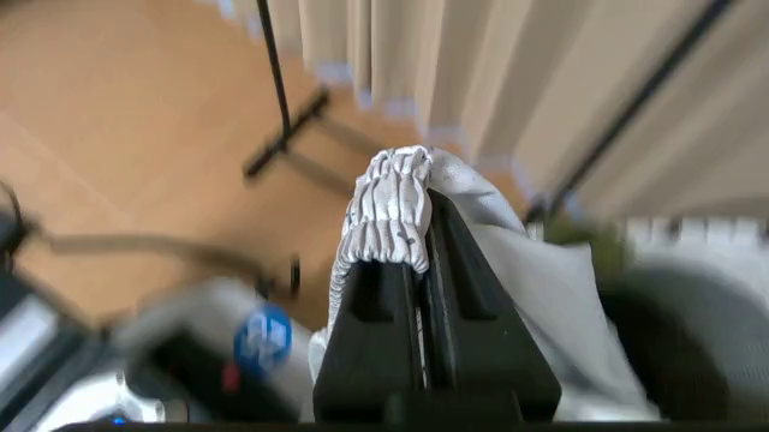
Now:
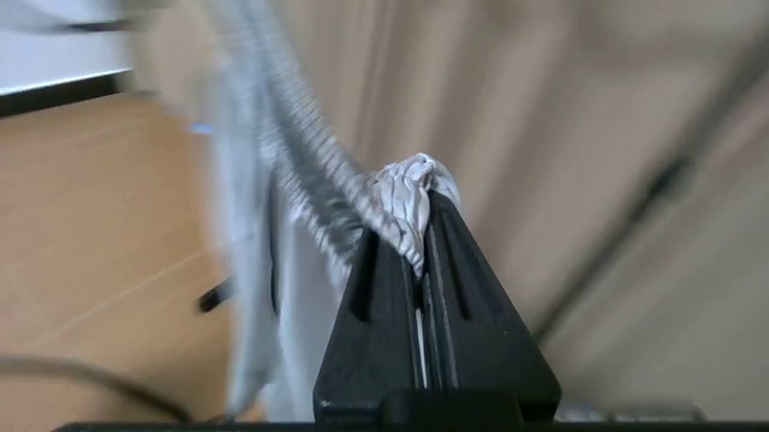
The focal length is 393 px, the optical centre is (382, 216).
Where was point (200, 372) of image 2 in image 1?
[262, 231]
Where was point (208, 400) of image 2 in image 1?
[275, 253]
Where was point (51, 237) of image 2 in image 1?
[91, 126]
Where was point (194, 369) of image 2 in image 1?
[256, 228]
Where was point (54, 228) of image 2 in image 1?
[92, 117]
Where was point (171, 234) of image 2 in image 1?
[202, 108]
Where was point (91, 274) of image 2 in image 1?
[140, 156]
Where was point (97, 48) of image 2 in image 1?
out of view
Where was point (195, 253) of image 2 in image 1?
[231, 124]
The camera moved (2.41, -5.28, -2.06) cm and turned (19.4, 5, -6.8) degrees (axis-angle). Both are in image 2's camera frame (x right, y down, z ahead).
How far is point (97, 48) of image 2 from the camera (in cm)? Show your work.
Same point in image 1: out of view, so can't triangulate
Depth by eye ≈ 167.8 cm
